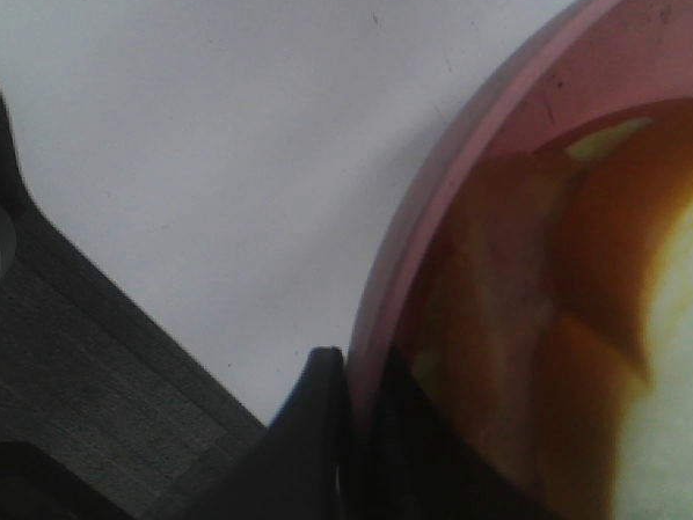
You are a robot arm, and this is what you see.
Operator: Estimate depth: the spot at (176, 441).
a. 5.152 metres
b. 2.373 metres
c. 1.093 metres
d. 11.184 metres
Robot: c. 1.093 metres
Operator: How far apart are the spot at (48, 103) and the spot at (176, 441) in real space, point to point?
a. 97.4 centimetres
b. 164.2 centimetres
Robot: a. 97.4 centimetres
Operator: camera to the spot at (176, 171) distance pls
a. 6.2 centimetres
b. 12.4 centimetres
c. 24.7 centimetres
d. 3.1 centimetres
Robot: c. 24.7 centimetres
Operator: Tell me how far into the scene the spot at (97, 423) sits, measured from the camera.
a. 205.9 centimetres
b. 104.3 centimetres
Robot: b. 104.3 centimetres
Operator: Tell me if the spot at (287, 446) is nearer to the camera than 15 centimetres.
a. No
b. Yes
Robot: b. Yes
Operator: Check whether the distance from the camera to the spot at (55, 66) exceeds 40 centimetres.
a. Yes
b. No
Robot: b. No
